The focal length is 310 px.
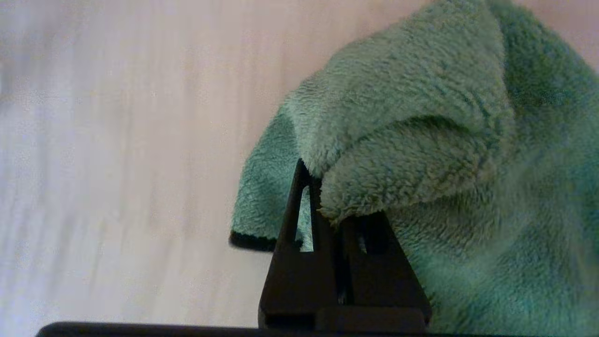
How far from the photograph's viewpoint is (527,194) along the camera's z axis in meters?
0.14

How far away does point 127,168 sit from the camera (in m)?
0.15

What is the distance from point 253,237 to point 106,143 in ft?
0.29

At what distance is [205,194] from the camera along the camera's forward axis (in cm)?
15.2

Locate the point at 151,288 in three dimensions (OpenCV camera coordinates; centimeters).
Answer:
(-7.6, 5.9, 15.4)

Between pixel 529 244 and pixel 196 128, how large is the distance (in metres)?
0.17

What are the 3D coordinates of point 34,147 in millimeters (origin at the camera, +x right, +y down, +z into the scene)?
(-135, -13, 154)

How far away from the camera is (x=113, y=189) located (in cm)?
15.3

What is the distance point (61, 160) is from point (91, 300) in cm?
7.3

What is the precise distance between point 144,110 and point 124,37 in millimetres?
37

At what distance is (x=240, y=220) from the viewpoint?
148mm

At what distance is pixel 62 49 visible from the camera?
152 millimetres

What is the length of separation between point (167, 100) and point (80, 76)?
4.6 centimetres

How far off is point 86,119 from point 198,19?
76 millimetres

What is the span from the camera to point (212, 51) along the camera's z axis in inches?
5.87

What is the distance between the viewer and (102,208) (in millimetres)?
154

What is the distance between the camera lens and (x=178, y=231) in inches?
6.02

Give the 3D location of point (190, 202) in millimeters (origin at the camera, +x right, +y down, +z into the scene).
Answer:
(-55, 15, 152)
